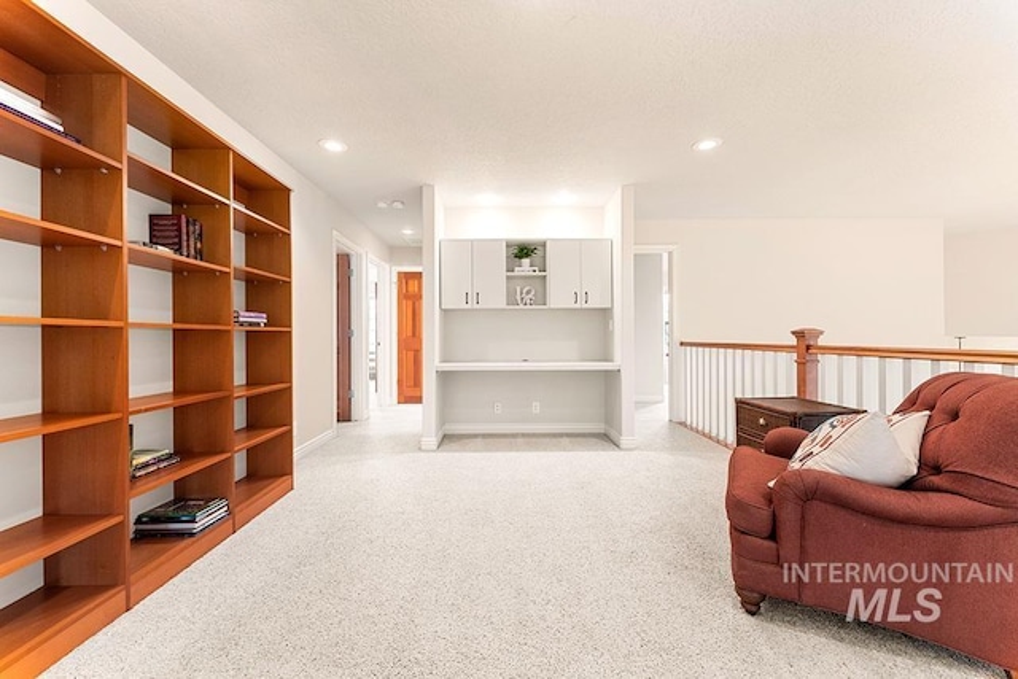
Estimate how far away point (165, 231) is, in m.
2.312
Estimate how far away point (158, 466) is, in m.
2.129
